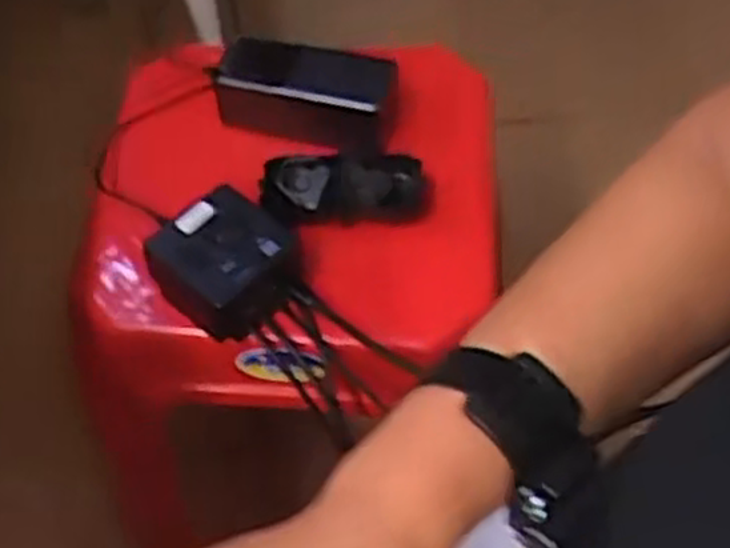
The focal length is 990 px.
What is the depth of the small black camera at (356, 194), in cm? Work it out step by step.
Edges: (260, 191), (430, 187)
Actual size ≈ 11.6 cm
Apparent size = sqrt((430 - 260)^2 + (191 - 187)^2) = 170 px
Distance from the camera = focal length * actual size / apparent size = 990 * 11.6 / 170 = 67.6 cm
